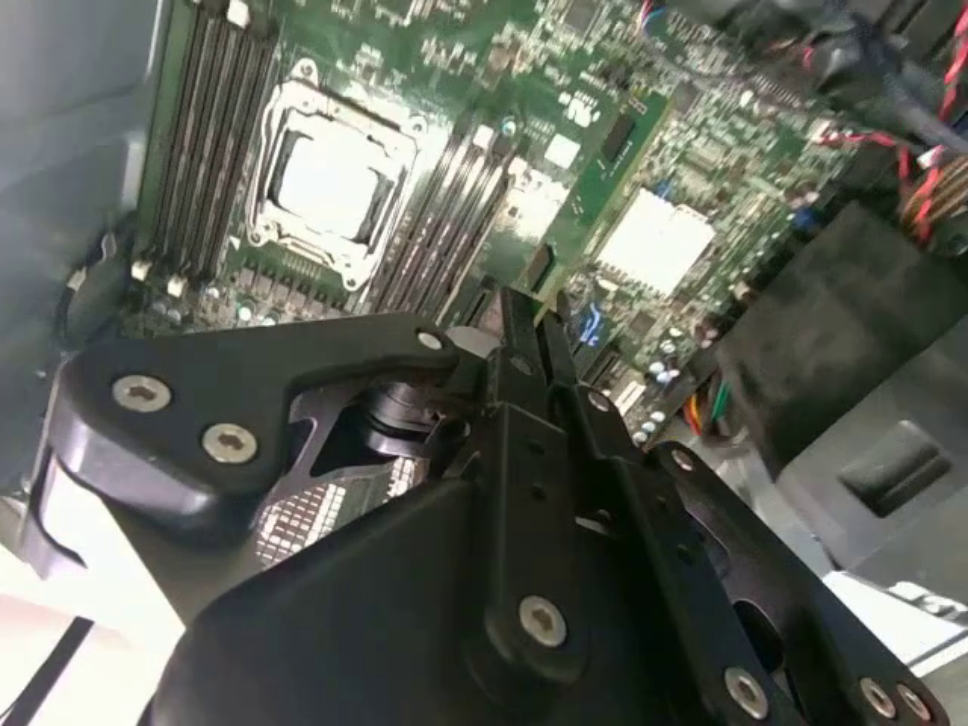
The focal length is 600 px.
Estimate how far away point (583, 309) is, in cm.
33.0
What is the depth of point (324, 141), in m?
0.287
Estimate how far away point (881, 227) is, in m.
0.240
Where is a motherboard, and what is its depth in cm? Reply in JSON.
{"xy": [357, 158], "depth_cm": 29.0}
